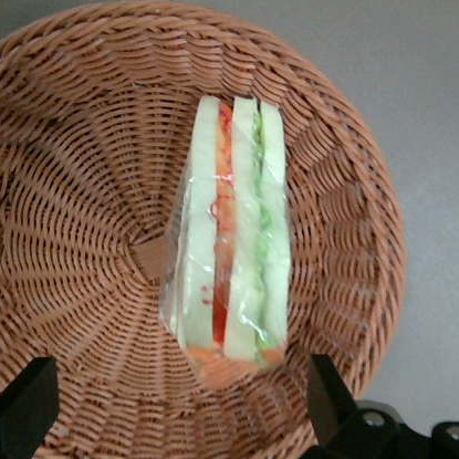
Query: vertical offset, wrist-cam image, gripper line to the basket at (44, 165)
A) up by 0.071 meters
B) down by 0.071 meters
Result: A) up by 0.071 meters
Query: Report the distance the basket at (44, 165) lies ahead of the fingertips along the gripper's heading.
A) 0.130 meters
B) 0.079 meters
Result: A) 0.130 meters
Query: How far must the arm move sideways so the gripper is aligned with the basket at (44, 165)?
A) left by 0.117 meters
B) right by 0.117 meters
Result: A) left by 0.117 meters
